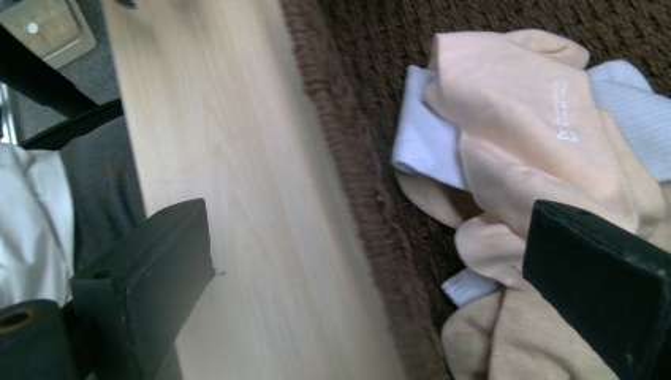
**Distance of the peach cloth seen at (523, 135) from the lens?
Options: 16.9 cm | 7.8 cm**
16.9 cm

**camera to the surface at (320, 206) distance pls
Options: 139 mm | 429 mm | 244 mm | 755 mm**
244 mm

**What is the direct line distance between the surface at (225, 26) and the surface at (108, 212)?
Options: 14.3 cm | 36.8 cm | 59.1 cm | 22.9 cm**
22.9 cm

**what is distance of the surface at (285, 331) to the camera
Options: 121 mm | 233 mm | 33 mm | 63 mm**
233 mm

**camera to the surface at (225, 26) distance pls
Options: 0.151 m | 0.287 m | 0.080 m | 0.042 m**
0.287 m

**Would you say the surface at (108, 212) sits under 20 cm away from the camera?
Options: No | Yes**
No

